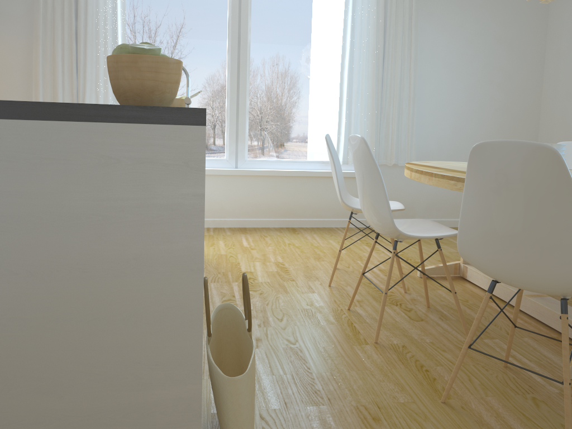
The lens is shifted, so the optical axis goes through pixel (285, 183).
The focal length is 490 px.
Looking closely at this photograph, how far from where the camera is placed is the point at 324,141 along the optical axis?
4774 mm

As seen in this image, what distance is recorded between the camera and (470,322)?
7.99 feet

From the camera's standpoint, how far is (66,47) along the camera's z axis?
4.14 meters

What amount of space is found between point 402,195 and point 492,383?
10.3 ft

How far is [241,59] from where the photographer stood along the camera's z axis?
14.8ft

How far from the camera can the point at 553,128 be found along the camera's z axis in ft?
15.9

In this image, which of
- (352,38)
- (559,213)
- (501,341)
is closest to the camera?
(559,213)

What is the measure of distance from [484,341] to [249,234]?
7.97ft

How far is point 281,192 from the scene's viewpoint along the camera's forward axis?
4.66m

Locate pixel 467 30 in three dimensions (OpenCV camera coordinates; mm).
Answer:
(1765, -1484, 4799)

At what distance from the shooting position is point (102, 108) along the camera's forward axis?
107 centimetres

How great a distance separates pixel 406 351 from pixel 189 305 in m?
1.25

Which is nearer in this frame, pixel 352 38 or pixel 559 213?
pixel 559 213

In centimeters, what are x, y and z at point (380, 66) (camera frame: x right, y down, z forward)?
(88, -109, 458)

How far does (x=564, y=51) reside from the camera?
4705 millimetres

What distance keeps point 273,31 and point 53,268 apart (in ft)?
12.6

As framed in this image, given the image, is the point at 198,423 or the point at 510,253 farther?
the point at 510,253

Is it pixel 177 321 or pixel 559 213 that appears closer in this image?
pixel 177 321

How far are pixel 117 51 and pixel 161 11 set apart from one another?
333 centimetres

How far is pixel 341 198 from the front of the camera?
287cm

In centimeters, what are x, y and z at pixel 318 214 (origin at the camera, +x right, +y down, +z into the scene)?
(31, 30, 475)

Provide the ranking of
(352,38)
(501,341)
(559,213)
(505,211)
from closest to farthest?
(559,213)
(505,211)
(501,341)
(352,38)

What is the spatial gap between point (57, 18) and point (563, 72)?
4.59 meters
